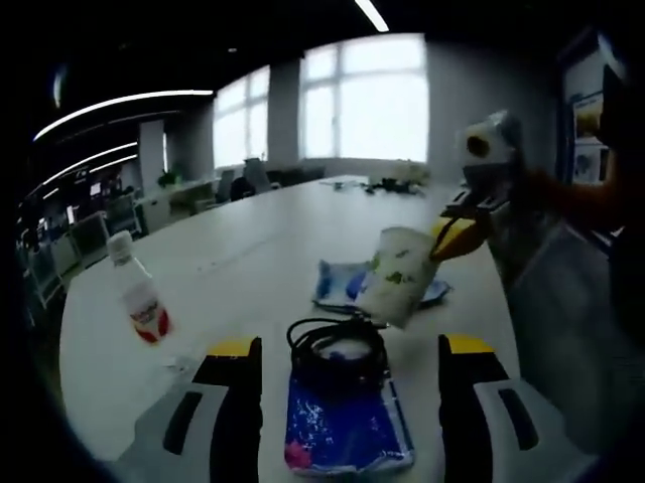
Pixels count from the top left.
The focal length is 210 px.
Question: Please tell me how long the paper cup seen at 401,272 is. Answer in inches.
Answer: 3.2 inches.

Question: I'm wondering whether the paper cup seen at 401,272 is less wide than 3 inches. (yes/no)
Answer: Yes.

